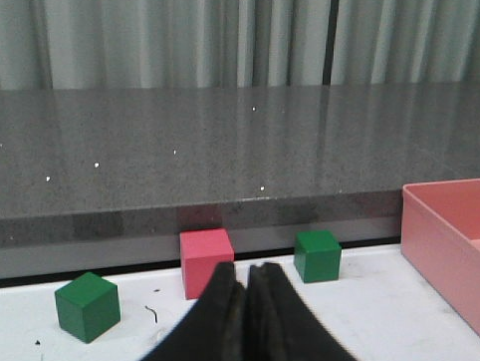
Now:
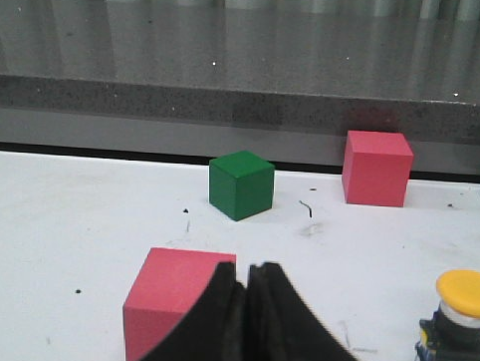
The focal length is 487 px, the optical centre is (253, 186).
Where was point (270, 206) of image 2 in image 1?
[119, 319]
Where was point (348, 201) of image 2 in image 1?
[187, 298]
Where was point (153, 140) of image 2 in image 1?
out of view
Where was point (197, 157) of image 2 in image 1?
[39, 275]
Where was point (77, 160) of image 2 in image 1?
out of view
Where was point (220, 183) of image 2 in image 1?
[68, 312]
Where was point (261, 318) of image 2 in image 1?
on the gripper
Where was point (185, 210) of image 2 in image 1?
[37, 342]
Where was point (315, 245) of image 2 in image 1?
hidden
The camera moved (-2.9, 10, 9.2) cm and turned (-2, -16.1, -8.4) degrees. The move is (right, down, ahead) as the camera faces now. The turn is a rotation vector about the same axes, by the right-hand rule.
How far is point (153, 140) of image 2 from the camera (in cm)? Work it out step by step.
Same point in image 1: out of view, so can't triangulate
Depth ≈ 59.5 cm
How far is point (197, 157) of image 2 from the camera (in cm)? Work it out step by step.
Same point in image 1: (39, 275)
Lens distortion: small
Corrected for the turn = (39, 275) rotated by (2, 16.1, 8.4) degrees = (180, 231)
Disparity in y = 231 - 157 = 74 px
Pixels from centre = 231 - 186 = 45 px
Depth = (focal length × move down - pixels from centre × move ahead) / disparity = (487 × 10 - 45 × 9.2) / 74 = (4870 - 414) / 74 = 4456 / 74 = 60.2 cm
